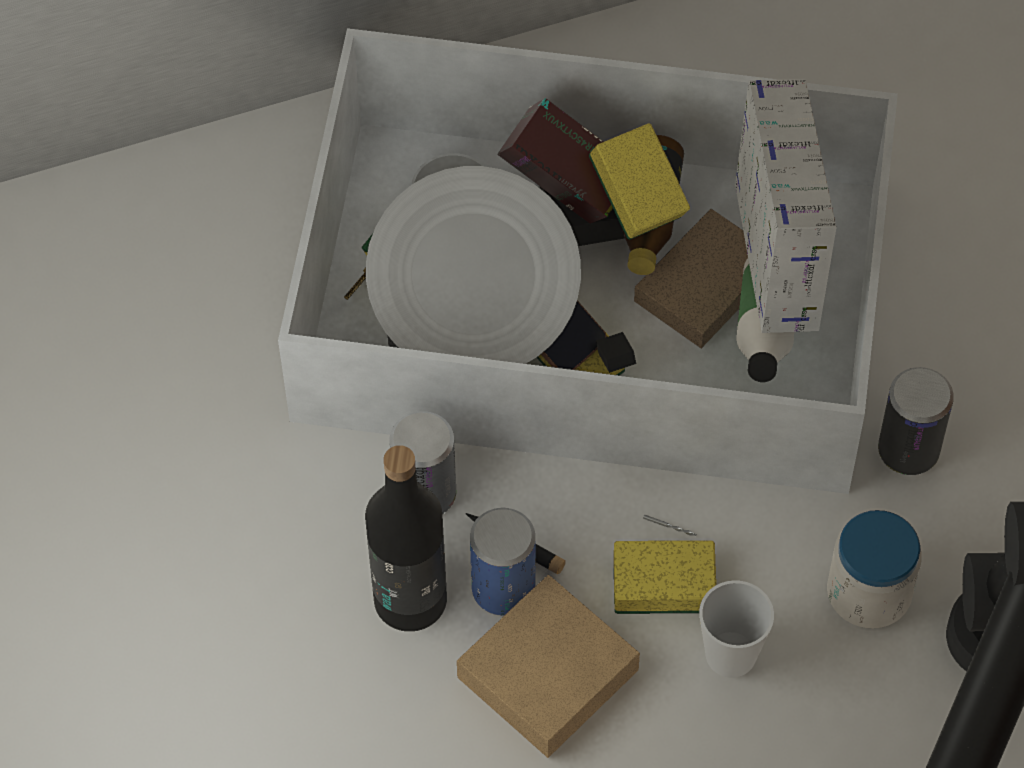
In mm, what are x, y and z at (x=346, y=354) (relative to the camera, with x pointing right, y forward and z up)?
(-169, 2993, 30)

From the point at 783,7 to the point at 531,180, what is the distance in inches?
15.05

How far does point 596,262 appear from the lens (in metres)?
3.23

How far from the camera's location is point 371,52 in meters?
3.20

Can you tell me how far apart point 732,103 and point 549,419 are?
42.0 cm

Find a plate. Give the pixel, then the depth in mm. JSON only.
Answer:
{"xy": [473, 266], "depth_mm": 3100}

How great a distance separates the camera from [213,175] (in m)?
3.30

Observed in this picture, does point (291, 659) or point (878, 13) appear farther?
point (878, 13)

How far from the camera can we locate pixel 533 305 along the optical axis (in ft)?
10.14

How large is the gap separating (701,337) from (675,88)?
0.27 metres

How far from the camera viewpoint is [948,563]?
9.997 feet

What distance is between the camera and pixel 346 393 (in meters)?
3.06

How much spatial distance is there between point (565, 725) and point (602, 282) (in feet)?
1.80

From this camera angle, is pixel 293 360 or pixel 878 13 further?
pixel 878 13

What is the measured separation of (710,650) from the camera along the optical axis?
115.68 inches

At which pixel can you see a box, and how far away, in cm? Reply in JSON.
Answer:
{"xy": [558, 159], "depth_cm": 313.1}

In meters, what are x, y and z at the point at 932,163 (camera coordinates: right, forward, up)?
(0.474, 3.299, 0.249)

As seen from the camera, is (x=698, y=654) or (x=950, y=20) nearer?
(x=698, y=654)

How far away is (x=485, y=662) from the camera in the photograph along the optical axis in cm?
294.5
